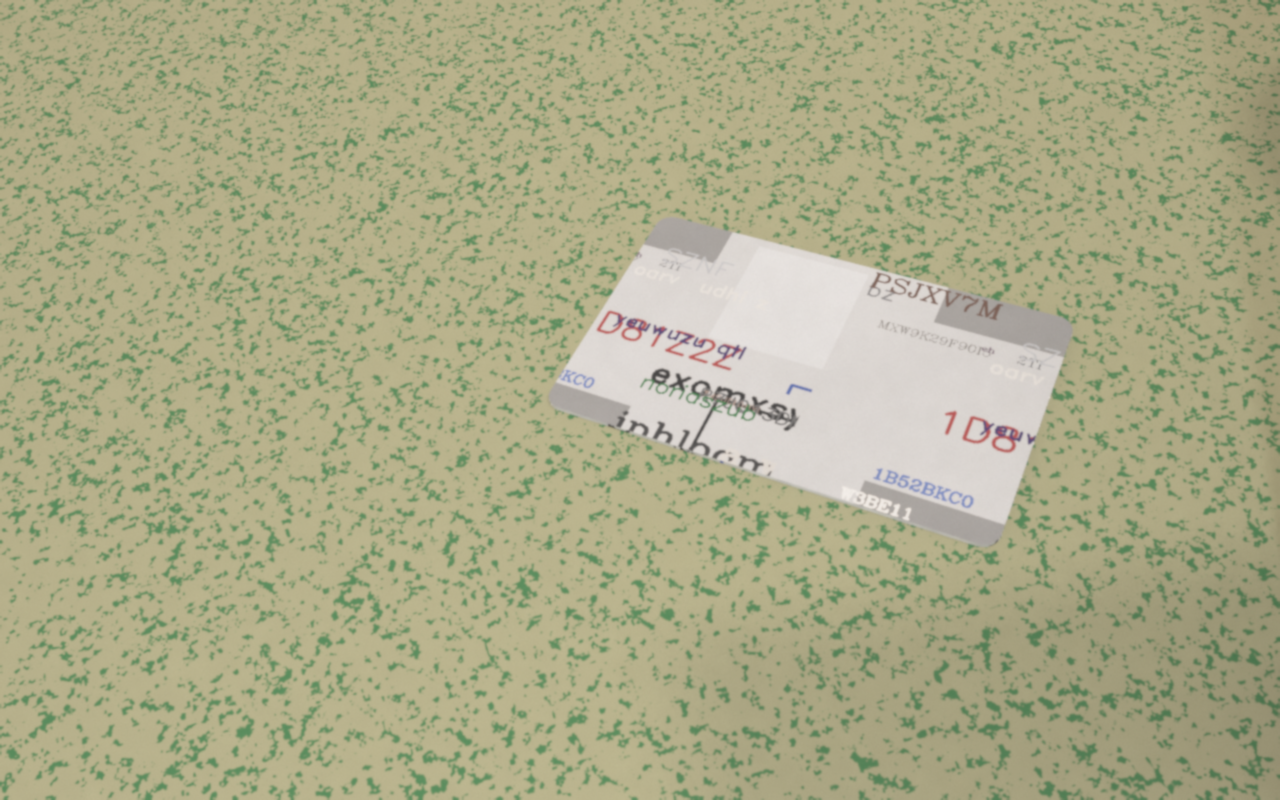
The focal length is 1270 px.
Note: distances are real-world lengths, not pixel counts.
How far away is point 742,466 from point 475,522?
48 millimetres

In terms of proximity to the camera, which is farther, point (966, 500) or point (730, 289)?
point (730, 289)

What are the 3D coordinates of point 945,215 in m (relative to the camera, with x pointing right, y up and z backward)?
(0.063, 0.038, -0.261)

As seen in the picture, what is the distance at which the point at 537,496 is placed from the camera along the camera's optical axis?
0.227 metres

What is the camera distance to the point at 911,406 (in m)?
0.230

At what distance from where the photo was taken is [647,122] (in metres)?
0.288

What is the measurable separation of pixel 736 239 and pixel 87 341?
0.445 feet

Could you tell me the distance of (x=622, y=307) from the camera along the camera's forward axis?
0.252 m

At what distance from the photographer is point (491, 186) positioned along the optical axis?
28.0 centimetres

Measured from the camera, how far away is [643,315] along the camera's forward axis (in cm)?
25.0

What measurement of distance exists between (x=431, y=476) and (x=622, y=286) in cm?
5.6

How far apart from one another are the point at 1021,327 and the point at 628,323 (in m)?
0.075

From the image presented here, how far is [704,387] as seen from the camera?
238 mm

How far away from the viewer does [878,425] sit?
0.228 meters

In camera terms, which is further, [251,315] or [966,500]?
[251,315]

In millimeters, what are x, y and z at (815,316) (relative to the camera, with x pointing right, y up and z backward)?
(34, 16, -246)
